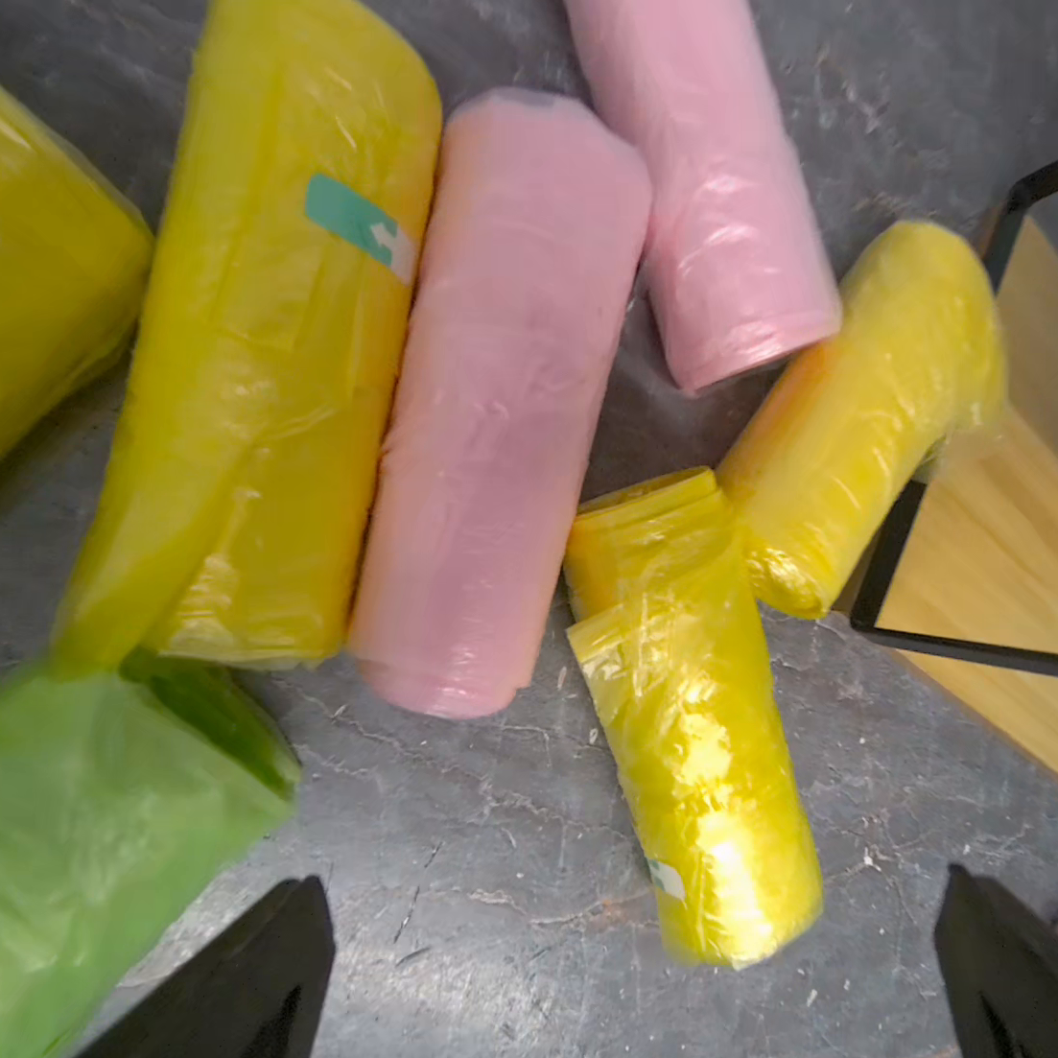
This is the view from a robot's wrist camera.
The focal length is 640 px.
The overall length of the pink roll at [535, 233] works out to six inches.
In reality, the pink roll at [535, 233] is two inches wide.
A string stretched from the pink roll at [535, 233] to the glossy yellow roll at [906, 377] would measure five inches.
